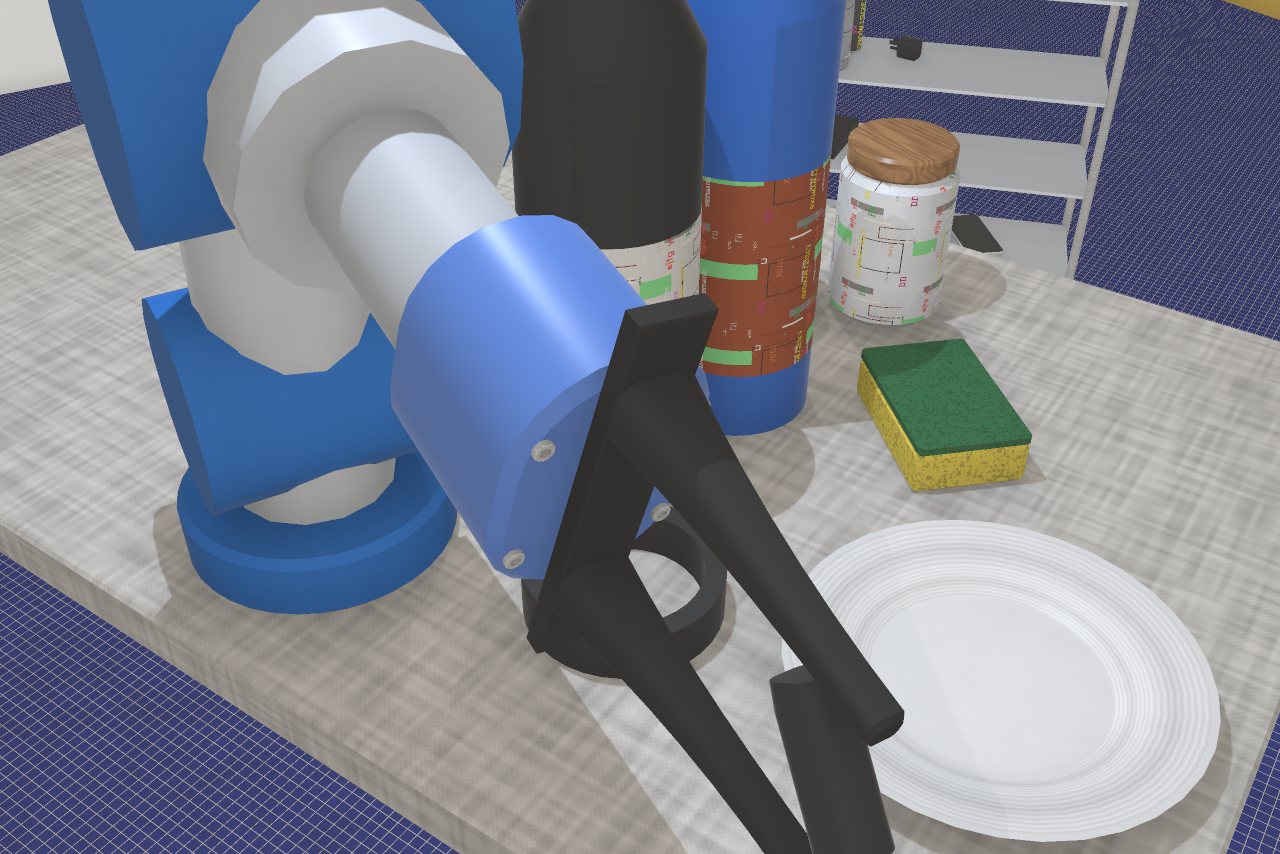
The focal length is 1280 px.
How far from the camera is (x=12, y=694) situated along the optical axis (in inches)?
64.23

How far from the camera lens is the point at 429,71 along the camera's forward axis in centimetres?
32.6

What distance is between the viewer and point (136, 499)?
0.67 m

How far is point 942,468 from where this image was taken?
2.193 ft

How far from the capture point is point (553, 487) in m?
0.27

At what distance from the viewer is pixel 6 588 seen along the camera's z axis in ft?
5.86

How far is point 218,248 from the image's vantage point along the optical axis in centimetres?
50.3

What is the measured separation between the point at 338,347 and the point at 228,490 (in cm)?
7.9

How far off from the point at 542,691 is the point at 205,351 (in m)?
0.20

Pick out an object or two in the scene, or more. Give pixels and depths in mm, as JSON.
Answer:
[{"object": "sponge", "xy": [942, 415], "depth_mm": 681}]

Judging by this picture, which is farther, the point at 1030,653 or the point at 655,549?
the point at 655,549

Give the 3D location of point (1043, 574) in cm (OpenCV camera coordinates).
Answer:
(19.3, 7.0, 61.1)

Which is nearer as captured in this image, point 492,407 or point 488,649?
point 492,407

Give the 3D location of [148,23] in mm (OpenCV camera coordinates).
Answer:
(-121, -99, 315)

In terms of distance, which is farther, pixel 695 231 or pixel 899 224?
pixel 899 224

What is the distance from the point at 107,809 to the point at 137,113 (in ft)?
4.52

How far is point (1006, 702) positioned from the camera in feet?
1.82

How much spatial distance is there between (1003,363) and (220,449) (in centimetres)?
46.4
